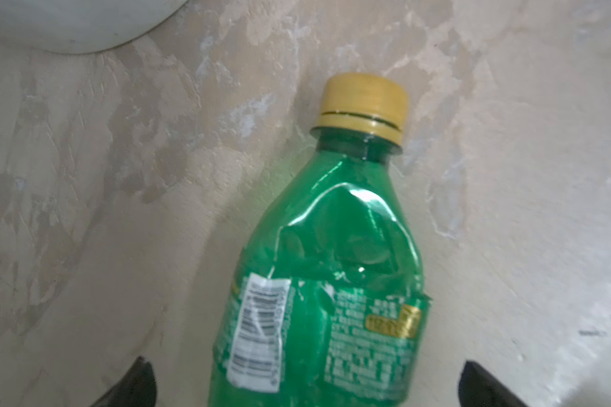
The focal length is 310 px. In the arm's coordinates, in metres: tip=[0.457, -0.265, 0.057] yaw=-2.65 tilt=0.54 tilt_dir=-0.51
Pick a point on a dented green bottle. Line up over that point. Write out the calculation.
Dented green bottle: pixel (322, 315)
Spot straight below the gripper: (304, 377)
Gap right in the image ~ 0.004 m
Gap up in the image ~ 0.016 m
Image right, in the arm's axes = (cos(yaw), sin(yaw)) = (cos(-2.65), sin(-2.65)) = (-0.882, -0.472)
Image up, in the arm's axes = (-sin(yaw), cos(yaw)) = (0.472, -0.882)
Move = gap right * image right + gap up * image up = 0.004 * (-0.882, -0.472) + 0.016 * (0.472, -0.882) = (0.004, -0.016) m
Target = tip + move = (0.457, -0.265) + (0.004, -0.016) = (0.461, -0.281) m
Distance to move = sqrt(0.004**2 + (-0.016)**2) = 0.016 m
Lined up already (within 0.02 m)? 0.016 < 0.02, so yes
